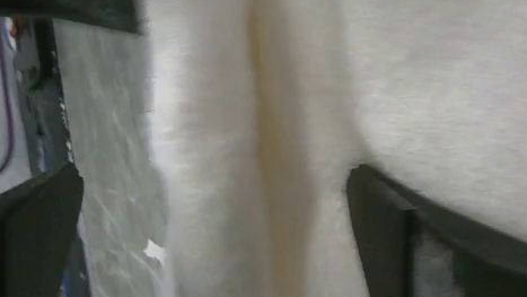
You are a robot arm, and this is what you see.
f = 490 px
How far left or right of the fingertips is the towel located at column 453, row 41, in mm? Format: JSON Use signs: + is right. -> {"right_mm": 52}
